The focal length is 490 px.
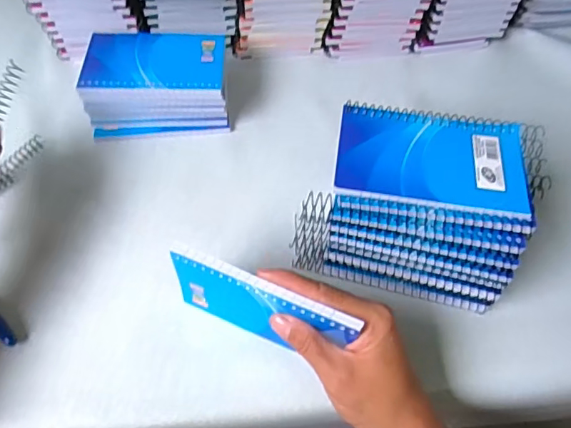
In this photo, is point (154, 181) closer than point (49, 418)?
No

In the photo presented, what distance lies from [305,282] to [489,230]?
0.437 feet

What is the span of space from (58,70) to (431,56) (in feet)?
1.352

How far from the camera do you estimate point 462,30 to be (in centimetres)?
54.8

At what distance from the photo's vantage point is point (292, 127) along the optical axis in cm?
48.3

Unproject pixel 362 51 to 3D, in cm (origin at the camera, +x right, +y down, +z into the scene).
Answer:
(8.5, -18.2, 54.9)

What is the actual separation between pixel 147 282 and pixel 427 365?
0.729 ft

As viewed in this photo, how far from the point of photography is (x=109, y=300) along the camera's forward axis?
0.378 metres

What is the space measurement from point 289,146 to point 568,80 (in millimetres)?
315

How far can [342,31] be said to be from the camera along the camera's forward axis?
20.82 inches

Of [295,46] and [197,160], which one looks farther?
[295,46]

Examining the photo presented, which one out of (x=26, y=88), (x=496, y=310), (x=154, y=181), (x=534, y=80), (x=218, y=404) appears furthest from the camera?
(x=534, y=80)

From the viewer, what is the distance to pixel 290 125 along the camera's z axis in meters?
0.484

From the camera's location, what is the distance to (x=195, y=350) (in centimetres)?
35.6

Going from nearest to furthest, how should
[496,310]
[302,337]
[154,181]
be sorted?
[302,337] < [496,310] < [154,181]

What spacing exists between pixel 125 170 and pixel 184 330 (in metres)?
0.169

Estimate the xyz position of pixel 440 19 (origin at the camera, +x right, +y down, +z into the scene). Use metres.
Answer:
(0.166, -0.210, 0.534)

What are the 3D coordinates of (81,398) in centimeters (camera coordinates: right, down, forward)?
(-14.2, 12.8, 33.4)

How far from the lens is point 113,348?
0.355 m

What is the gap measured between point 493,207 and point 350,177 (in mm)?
97

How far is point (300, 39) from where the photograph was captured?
0.535 metres

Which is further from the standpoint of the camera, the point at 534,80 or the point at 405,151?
the point at 534,80

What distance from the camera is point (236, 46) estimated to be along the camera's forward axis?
1.752 feet
